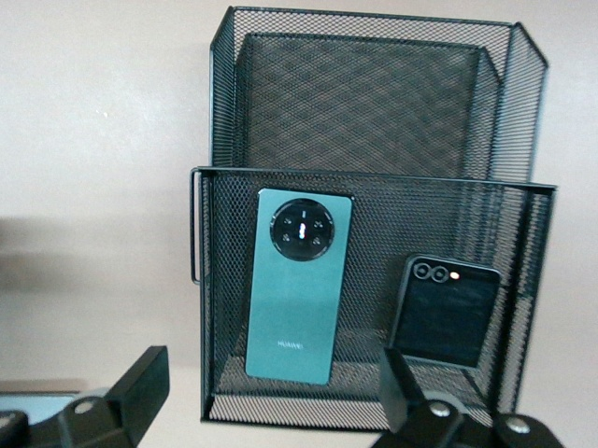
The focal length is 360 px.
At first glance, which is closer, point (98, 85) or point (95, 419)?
point (95, 419)

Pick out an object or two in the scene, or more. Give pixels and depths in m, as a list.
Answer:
- long phone [299,286]: 0.271 m
- square phone [445,310]: 0.274 m

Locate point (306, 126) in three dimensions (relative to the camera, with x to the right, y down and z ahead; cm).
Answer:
(0.5, -10.6, 38.7)

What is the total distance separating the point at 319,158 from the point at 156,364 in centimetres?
29.6

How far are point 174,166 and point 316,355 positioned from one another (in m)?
0.253

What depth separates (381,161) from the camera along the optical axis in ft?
1.290

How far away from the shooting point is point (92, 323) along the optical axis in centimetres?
43.2

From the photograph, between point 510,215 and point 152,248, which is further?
point 152,248

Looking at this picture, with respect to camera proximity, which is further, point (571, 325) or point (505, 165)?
point (571, 325)

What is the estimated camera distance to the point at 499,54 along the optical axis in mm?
326

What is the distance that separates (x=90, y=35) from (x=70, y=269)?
25.9 centimetres

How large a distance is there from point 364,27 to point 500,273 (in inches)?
10.27

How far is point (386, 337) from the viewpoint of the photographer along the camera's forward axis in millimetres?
290

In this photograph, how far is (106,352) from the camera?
0.439 meters

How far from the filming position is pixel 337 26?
1.158ft

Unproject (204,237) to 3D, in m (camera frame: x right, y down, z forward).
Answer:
(-0.071, 0.009, 0.265)

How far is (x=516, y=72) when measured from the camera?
29.8 centimetres

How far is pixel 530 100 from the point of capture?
27.6cm
